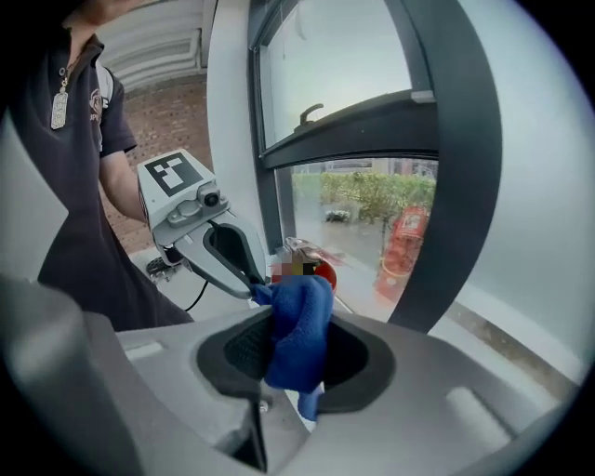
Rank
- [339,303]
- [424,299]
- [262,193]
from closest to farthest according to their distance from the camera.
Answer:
1. [424,299]
2. [339,303]
3. [262,193]

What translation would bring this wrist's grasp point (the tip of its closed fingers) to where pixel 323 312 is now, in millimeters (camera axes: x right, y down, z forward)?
(20, -12, -35)

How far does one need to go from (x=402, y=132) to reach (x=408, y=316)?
0.31 metres

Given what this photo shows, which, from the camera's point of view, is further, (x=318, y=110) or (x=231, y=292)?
(x=318, y=110)

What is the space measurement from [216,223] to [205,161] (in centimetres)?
191.8

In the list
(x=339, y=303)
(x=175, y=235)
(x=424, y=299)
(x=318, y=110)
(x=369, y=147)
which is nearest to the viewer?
(x=175, y=235)

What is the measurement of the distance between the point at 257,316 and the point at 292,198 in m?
0.93

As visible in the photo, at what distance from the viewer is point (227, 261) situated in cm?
14.2

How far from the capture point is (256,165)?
78.9 cm

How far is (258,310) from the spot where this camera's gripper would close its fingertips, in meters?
0.03

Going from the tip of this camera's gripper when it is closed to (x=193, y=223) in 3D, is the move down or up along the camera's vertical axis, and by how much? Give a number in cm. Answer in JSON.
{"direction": "up", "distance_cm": 7.1}

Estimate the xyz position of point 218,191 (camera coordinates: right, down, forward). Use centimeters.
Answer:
(-9.7, -5.6, 15.0)

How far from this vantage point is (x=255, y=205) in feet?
2.94

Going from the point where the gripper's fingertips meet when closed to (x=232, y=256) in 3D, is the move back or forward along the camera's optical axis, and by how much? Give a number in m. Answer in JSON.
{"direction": "forward", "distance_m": 0.086}

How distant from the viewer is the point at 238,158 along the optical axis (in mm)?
736

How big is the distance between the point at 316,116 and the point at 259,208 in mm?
671

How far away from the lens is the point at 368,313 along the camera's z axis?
49.8 cm

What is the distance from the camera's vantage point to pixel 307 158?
0.41m

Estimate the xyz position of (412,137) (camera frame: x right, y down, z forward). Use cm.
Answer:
(17.6, -15.8, 15.3)

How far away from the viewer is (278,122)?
0.60 meters

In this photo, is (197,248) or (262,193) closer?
(197,248)

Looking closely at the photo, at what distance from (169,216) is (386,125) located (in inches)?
13.54

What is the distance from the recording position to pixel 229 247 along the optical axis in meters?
0.18

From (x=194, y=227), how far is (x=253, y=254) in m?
0.08

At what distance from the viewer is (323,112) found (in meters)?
0.33

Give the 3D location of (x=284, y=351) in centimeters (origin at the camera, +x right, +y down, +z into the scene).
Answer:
(-0.7, 5.8, 6.1)

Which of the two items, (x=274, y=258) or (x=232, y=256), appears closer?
(x=232, y=256)
